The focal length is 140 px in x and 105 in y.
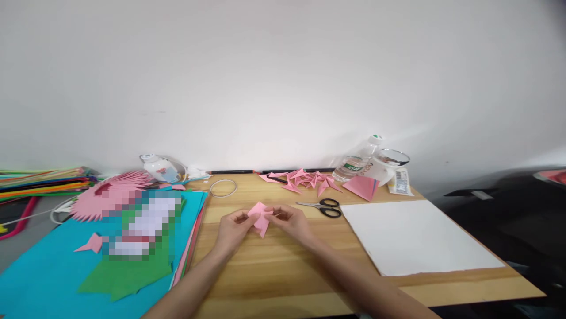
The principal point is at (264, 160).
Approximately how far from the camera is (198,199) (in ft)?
1.243

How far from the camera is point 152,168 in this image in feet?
1.240

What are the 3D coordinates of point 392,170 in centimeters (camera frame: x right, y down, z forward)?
(36.5, 3.6, 40.0)

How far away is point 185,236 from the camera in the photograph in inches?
12.38

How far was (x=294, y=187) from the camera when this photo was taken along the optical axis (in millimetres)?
445

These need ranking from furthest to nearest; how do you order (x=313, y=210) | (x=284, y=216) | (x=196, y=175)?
(x=196, y=175) > (x=313, y=210) > (x=284, y=216)

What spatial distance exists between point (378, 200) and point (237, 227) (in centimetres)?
41.3

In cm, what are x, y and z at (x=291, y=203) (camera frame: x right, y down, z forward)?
(7.6, 16.3, 39.9)

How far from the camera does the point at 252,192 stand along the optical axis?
42.9cm

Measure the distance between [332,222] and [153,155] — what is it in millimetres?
515

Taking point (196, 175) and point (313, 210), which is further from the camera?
point (196, 175)

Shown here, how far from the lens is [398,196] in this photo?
0.432m

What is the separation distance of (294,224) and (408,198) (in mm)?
404

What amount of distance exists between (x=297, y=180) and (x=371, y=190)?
0.718ft

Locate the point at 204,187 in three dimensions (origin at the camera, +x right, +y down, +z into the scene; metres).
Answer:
(-0.191, 0.113, 0.447)

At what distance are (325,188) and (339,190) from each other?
4.2cm

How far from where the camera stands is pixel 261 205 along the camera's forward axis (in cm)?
32.7

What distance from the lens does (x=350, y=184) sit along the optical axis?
460 mm

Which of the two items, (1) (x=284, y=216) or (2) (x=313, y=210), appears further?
(2) (x=313, y=210)

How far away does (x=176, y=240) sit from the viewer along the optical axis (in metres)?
0.305

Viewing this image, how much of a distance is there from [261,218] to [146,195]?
0.378 meters

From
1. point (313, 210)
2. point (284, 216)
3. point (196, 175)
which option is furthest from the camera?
point (196, 175)

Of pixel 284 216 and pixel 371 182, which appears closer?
pixel 284 216
